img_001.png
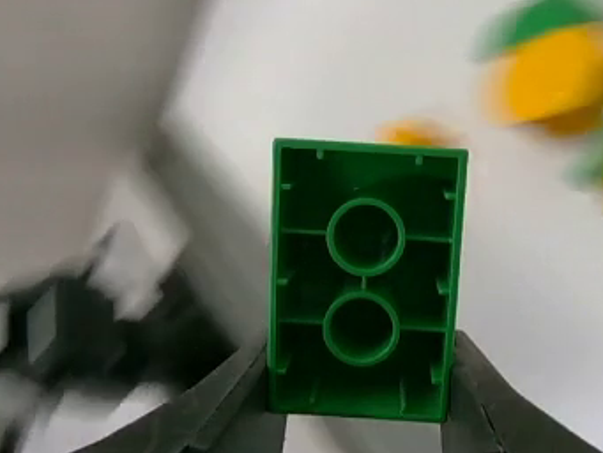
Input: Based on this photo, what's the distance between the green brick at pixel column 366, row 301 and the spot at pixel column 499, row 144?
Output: Roughly 9.6 inches.
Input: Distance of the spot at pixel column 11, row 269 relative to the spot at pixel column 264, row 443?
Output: The distance is about 29.1 inches.
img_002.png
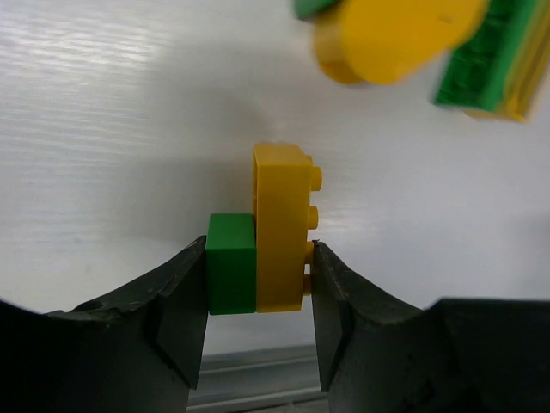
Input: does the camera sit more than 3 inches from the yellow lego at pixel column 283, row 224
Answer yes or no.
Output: yes
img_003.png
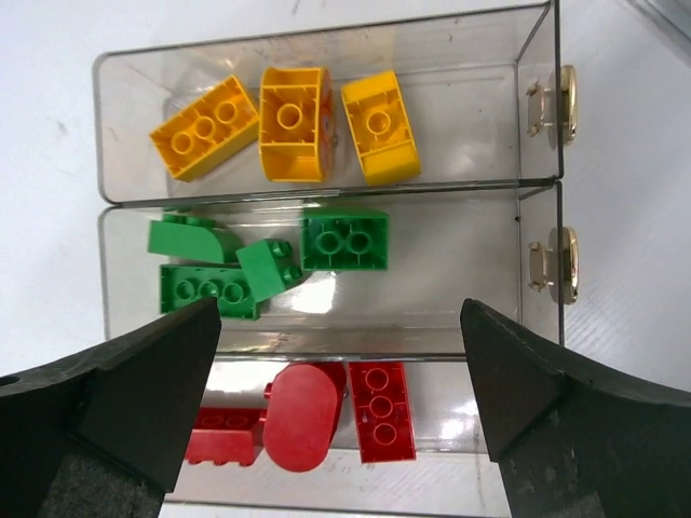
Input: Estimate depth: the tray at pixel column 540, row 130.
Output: Estimated at 8.0 inches.
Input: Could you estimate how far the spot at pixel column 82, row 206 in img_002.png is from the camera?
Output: About 5.8 inches.
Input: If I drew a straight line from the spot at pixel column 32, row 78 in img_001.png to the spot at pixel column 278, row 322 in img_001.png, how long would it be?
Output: Around 25.7 inches, point to point.
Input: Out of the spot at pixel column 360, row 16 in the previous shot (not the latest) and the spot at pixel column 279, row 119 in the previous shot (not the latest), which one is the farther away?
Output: Probably the spot at pixel column 279, row 119 in the previous shot (not the latest).
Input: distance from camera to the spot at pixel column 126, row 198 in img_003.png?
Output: Roughly 10.0 inches.
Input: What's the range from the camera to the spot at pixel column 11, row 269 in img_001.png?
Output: It's 31.2 inches away.
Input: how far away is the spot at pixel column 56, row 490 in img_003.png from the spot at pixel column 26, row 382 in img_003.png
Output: Looks like 0.8 inches.
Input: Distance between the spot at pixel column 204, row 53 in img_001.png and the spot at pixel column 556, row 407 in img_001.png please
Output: Roughly 19.2 inches in a straight line.
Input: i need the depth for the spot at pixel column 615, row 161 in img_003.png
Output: It's 9.6 inches away.
